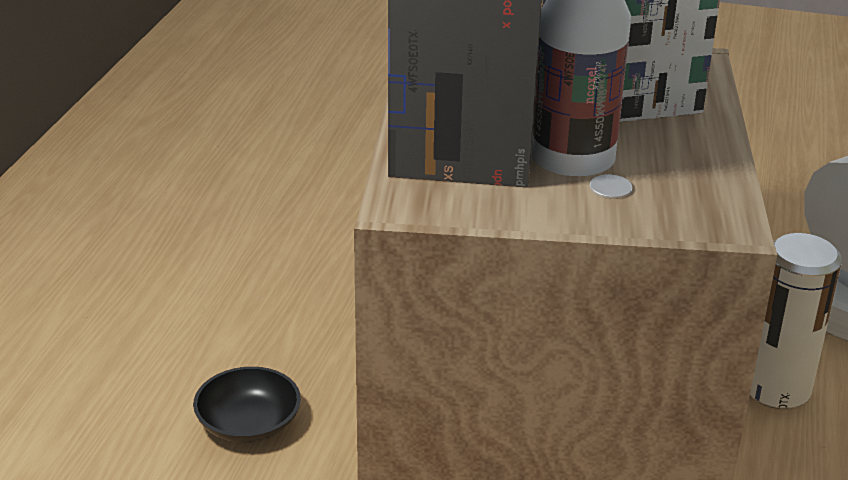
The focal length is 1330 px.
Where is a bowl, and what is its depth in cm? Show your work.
Pixel: (247, 403)
Edges: (193, 404), (299, 404)
Size in the image = 299 - 193 = 106 px
Real size: about 7.9 cm
Depth = focal length * real size / size in the image = 1330 * 7.9 / 106 = 99.1 cm
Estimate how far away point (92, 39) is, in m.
1.451
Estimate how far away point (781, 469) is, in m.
0.978
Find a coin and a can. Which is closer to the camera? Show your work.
Coin: pixel (611, 186), depth: about 81.0 cm
Can: pixel (795, 320), depth: about 98.3 cm
Depths: 81.0 < 98.3
Closer to the camera: coin
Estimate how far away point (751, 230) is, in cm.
77.6
